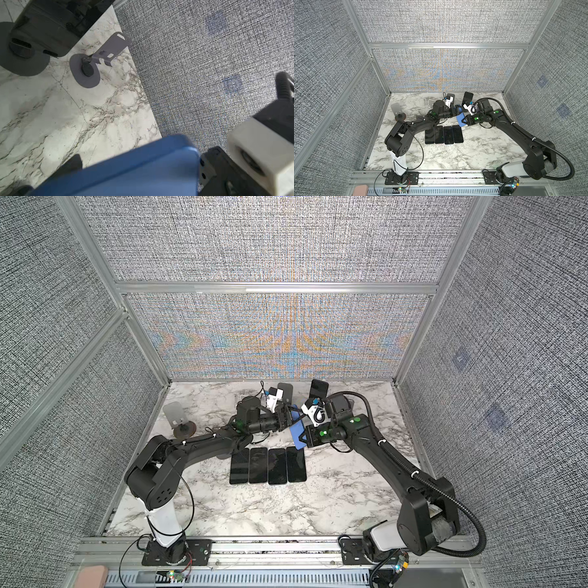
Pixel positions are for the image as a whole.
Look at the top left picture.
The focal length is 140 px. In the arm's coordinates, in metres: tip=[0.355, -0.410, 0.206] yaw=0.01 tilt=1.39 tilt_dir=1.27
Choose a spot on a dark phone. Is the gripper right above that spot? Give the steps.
Dark phone: at (65, 6)
Where the gripper would land: (6, 189)
Offset right in the picture: about -0.084 m (as if seen from straight overhead; perspective puts the point's pixel right of the landing spot)
Offset up in the picture: about 0.160 m
Picture right, in the arm's axes = (cos(yaw), sin(yaw)) = (cos(0.01), sin(0.01)) = (1.000, 0.010)
Picture up, in the arm's axes = (-sin(yaw), cos(yaw)) = (-0.010, 1.000)
Move = offset right * picture right + offset up * picture up = -0.084 * (1.000, 0.010) + 0.160 * (-0.010, 1.000) = (-0.086, 0.159) m
New position = tip + move = (0.355, -0.410) + (-0.086, 0.159) = (0.269, -0.251) m
Distance to move = sqrt((-0.086)^2 + 0.159^2) = 0.181 m
Lined up (within 0.02 m)? 0.181 >= 0.02, so no
